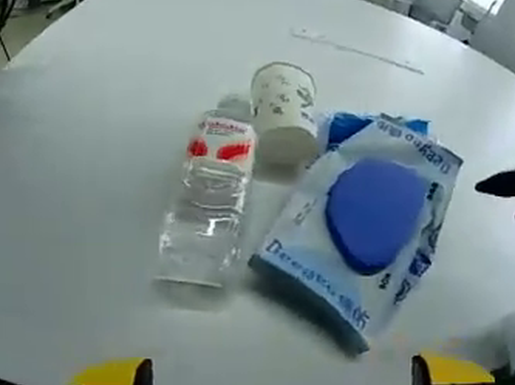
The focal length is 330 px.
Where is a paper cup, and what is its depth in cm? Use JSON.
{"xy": [283, 90], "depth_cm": 27.9}
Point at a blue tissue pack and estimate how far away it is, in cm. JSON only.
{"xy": [350, 245], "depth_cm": 24.0}
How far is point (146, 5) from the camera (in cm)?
50.7
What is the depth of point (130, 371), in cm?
8.9
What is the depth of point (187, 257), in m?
0.205
